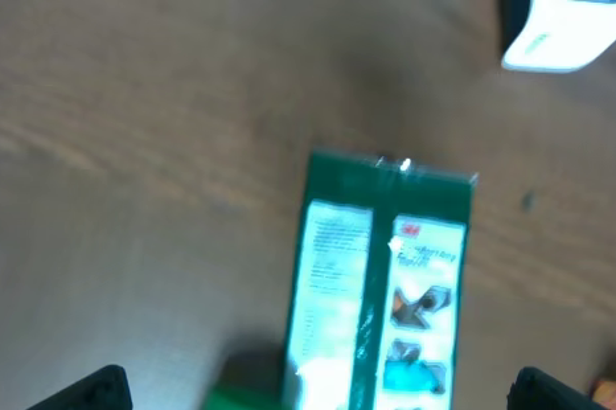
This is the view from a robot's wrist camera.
Ranking the objects by how close they appear to the image's bottom edge, closest first, does the scanner rank above the package?
Answer:
no
Taking error as where the robot ended minus where it should be, in image x increasing rightward: if it should be at the scanner but ended at the package, is the error negative or positive?
Answer:
negative
Would the NumPy slice img[:, img.shape[1] // 2:] include the scanner?
Answer:
yes
